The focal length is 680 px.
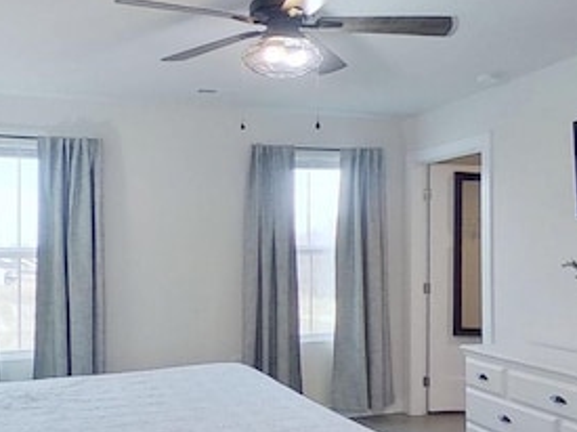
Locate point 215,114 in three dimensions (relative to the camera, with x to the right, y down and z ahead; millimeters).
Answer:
(-549, -753, 5097)

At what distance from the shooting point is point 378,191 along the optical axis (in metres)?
5.40

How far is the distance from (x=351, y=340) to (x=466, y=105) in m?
1.97

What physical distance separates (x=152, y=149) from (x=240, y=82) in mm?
946

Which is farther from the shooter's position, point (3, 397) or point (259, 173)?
point (259, 173)

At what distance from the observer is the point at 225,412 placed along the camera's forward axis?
108 inches

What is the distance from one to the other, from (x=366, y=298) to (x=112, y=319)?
1.93 metres

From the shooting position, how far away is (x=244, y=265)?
5078 millimetres

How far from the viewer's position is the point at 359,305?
17.3 feet

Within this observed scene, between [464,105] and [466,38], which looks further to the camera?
[464,105]

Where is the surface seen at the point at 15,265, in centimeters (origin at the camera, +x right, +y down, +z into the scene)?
(-187, 34, 464)

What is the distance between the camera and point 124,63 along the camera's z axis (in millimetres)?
3922

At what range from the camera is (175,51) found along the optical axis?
368cm

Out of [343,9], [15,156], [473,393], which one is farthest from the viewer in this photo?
[15,156]

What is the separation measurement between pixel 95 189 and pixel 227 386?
81.6 inches

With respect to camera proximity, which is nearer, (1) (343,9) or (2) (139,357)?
(1) (343,9)

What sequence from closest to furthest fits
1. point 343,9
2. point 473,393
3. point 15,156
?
point 343,9 → point 473,393 → point 15,156

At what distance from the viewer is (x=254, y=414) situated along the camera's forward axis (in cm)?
270

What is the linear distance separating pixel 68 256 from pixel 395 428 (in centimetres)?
269

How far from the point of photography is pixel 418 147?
542cm

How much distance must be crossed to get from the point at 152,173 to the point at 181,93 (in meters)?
0.64

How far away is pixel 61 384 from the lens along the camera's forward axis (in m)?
3.27

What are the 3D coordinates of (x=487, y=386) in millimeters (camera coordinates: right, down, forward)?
(1120, 964, 3770)
